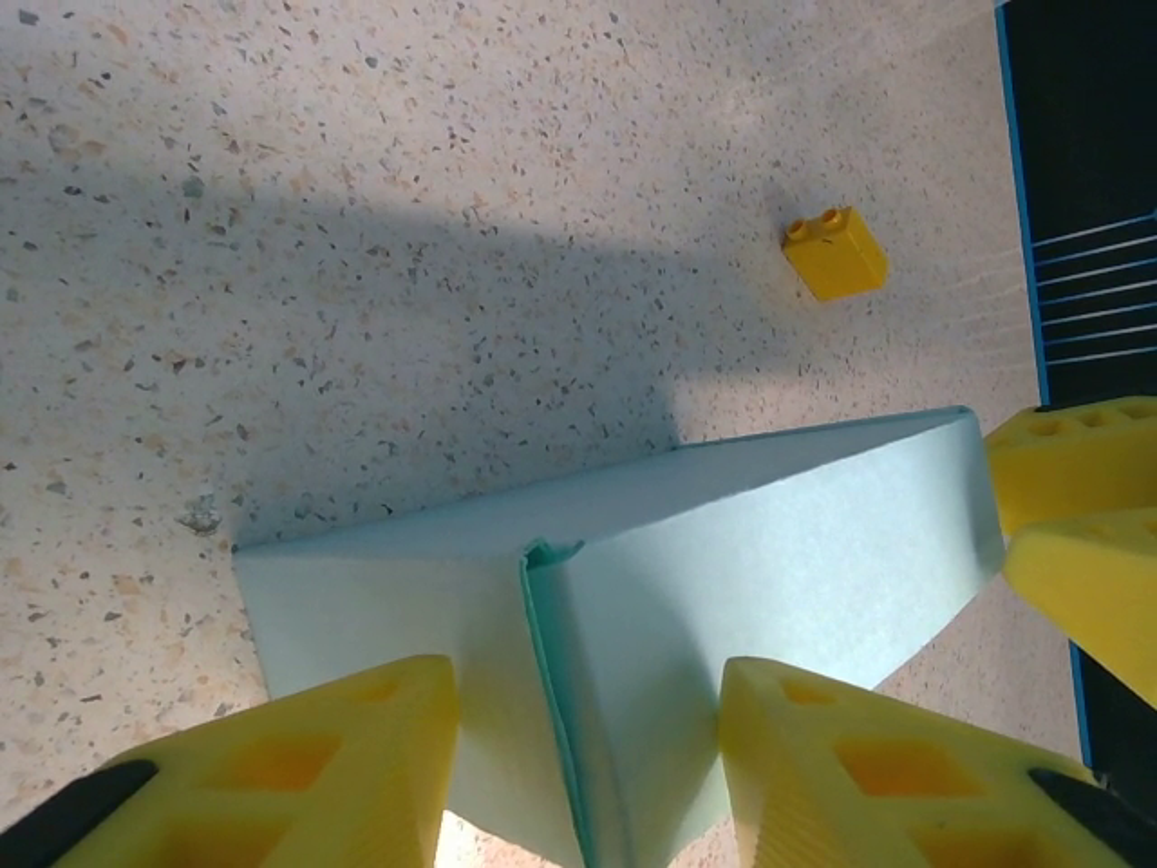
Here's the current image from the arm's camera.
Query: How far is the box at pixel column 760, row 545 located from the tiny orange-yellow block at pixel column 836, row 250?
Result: 23.9 centimeters
